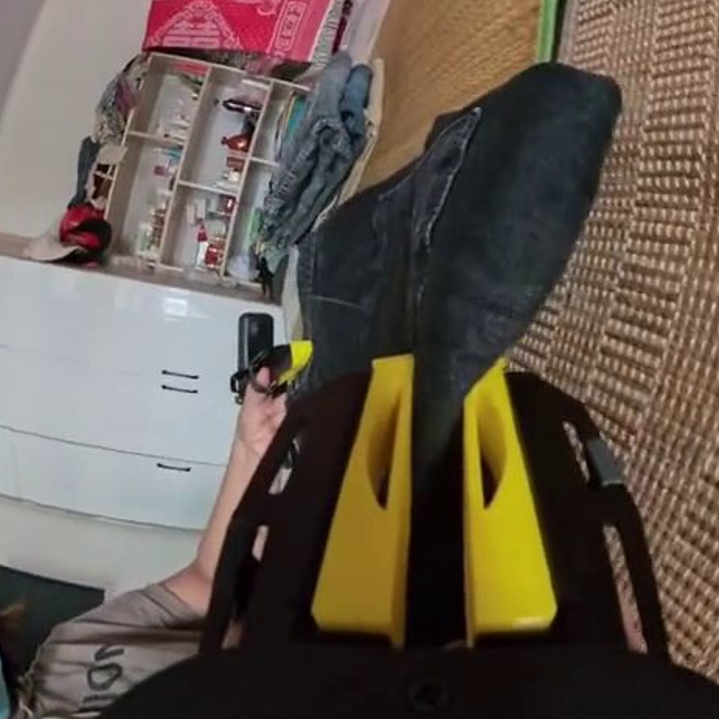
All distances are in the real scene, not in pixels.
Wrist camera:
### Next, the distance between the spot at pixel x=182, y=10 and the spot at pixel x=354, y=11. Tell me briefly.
Somewhere around 1.03 meters.

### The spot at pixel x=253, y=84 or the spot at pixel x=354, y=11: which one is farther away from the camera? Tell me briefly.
Farther: the spot at pixel x=253, y=84

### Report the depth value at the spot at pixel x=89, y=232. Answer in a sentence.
It's roughly 2.42 meters from the lens.

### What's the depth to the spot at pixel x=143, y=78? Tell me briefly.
2.34 meters, roughly.

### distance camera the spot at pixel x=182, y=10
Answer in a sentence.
It's roughly 2.04 meters from the lens.

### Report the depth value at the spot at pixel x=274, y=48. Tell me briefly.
About 2.13 meters.

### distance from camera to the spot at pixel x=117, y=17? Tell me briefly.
About 2.32 meters.

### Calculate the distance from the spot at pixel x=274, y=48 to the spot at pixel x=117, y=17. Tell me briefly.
roughly 1.42 meters

